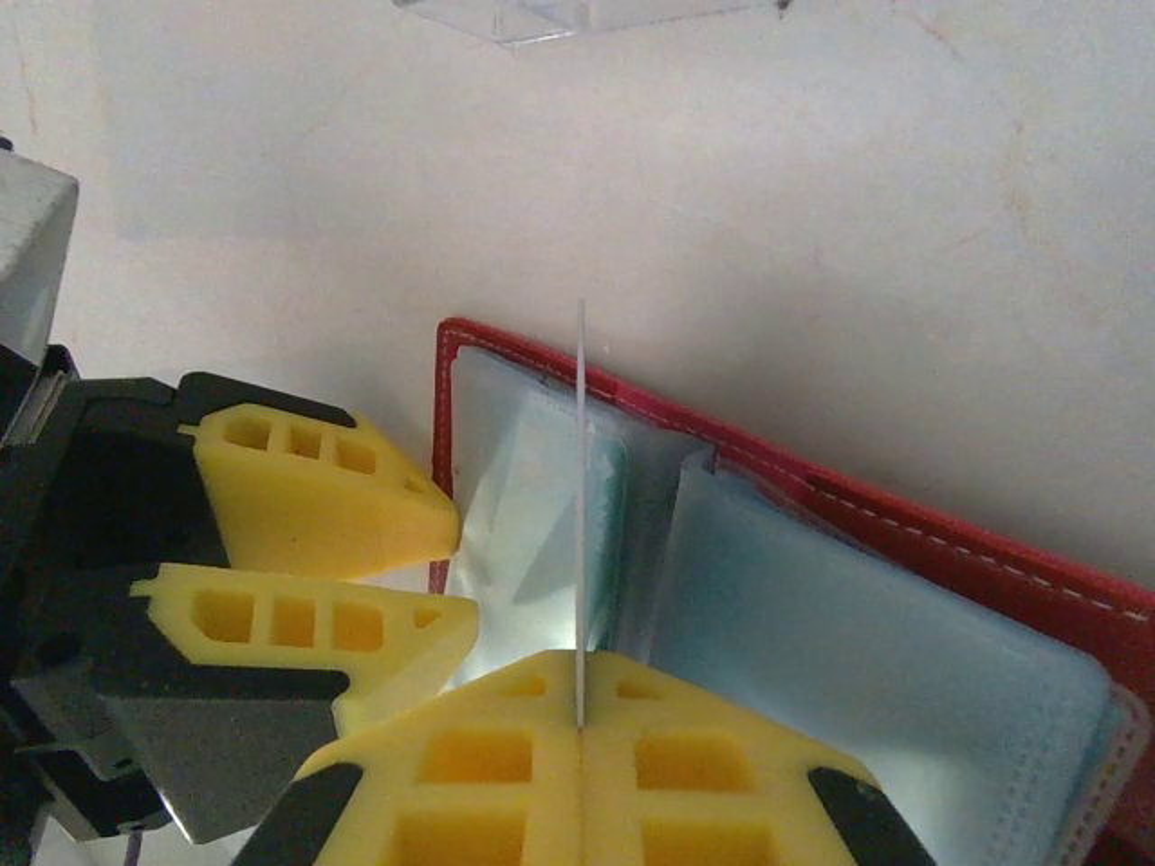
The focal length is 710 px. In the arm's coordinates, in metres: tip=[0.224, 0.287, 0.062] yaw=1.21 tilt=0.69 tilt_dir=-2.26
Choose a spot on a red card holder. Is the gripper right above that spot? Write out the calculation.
Red card holder: at (1080, 605)
Going straight down, the gripper lands at: (707, 592)
Error right in the image ≈ 0.050 m
Error up in the image ≈ 0.009 m
Image right, in the arm's axes = (cos(yaw), sin(yaw)) = (cos(1.21), sin(1.21)) = (0.353, 0.936)
Image up, in the arm's axes = (-sin(yaw), cos(yaw)) = (-0.936, 0.353)
Move = error right × image right + error up × image up = 0.050 × (0.353, 0.936) + 0.009 × (-0.936, 0.353) = (0.009, 0.050) m
Goal = tip + move = (0.224, 0.287) + (0.009, 0.050) = (0.233, 0.337) m
Distance to move = √(0.009² + 0.050²) = 0.051 m
Lined up (within 0.02 m)? 0.051 ≥ 0.02, so no
